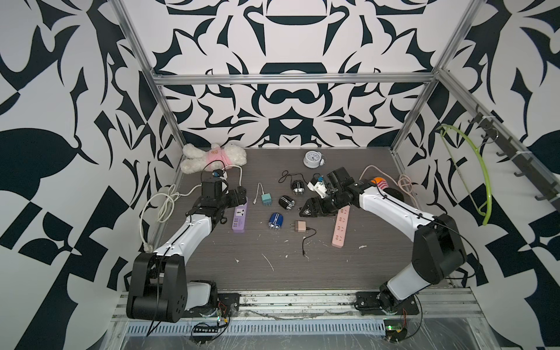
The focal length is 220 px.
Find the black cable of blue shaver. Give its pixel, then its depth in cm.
(308, 228), 92.1 cm
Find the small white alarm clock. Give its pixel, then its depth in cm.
(312, 159), 112.4 cm
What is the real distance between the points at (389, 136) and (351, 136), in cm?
20.2
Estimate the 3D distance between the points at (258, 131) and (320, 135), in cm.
34.2
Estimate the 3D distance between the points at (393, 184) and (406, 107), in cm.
38.5
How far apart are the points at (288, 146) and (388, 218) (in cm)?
78.6
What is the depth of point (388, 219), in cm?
55.4
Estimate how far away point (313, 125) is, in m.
1.155
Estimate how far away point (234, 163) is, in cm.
106.9
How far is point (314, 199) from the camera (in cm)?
75.9
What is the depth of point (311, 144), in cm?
124.8
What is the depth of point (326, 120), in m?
1.127
